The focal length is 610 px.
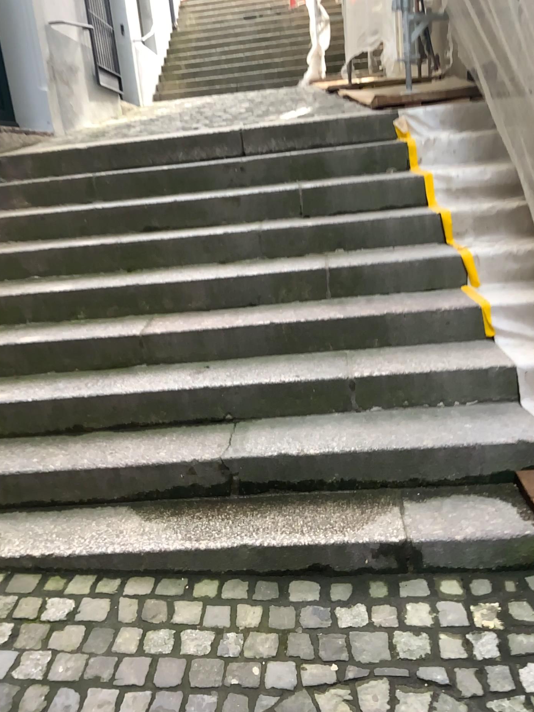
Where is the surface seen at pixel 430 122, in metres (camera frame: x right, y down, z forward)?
(0.97, -1.39, 3.63)

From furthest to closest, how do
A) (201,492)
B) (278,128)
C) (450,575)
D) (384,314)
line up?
(278,128) > (384,314) > (201,492) > (450,575)

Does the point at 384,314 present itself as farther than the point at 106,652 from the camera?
Yes

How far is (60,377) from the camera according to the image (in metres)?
2.76

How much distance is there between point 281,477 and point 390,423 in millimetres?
468

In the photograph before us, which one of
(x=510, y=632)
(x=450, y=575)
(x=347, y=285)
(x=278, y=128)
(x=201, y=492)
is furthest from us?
(x=278, y=128)

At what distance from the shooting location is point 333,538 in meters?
2.02

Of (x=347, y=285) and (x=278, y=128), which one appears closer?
(x=347, y=285)

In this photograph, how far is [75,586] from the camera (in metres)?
1.99

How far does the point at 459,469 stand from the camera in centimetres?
218

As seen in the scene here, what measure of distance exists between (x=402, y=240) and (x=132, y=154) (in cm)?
187

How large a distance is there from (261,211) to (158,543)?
2.01 metres

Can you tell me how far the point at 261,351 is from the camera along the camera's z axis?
8.88 ft

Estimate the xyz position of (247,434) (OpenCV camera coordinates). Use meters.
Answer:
(-0.08, 0.30, 2.37)

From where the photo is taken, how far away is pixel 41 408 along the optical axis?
8.60 ft

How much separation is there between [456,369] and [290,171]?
5.99ft

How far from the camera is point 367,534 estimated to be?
79.1 inches

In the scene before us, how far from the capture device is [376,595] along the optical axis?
1.90 m

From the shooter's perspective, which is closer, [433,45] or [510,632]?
[510,632]

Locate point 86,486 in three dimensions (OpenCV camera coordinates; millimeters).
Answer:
(-681, 493, 2330)

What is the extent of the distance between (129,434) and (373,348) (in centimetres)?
108

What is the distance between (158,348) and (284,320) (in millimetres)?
584

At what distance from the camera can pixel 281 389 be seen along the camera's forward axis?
8.18 feet
